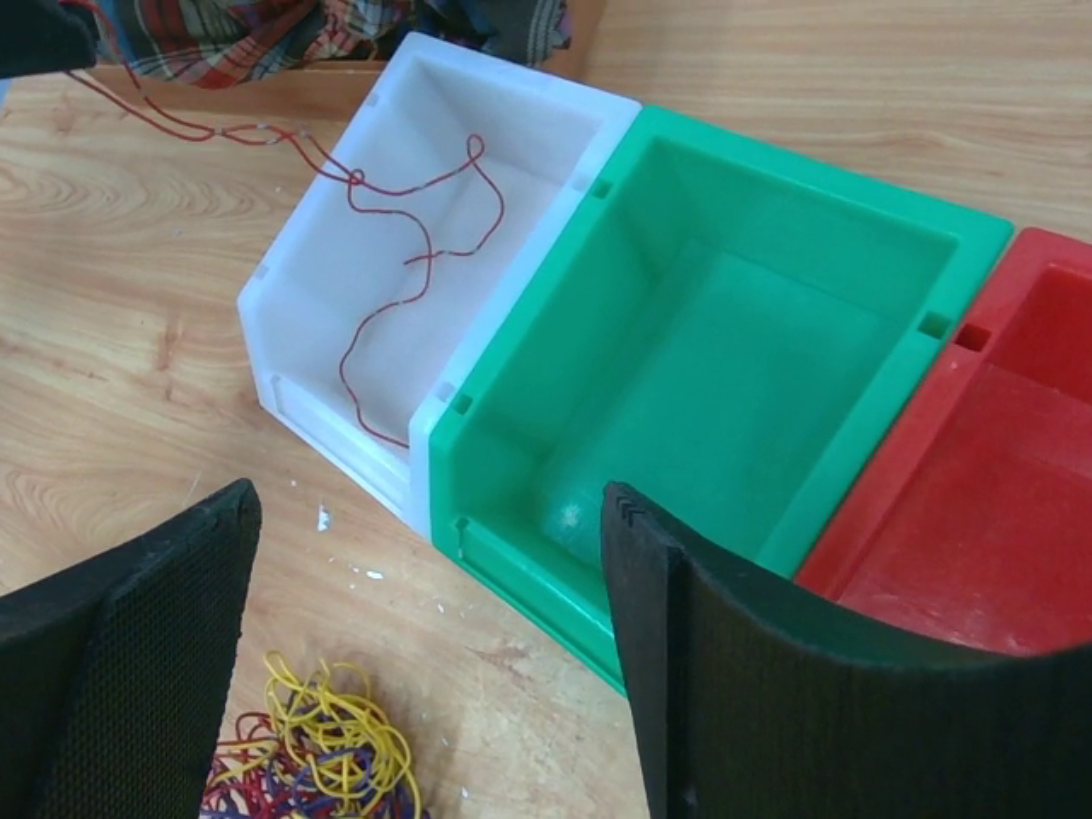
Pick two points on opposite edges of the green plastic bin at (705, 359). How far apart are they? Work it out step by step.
True size ~ 18.1 cm
Edges: (536, 621), (830, 167)
Size in pixels = sqrt((830 - 536)**2 + (621 - 167)**2) = 541 px
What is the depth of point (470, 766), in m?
0.302
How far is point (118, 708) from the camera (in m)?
0.087
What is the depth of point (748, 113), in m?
0.324
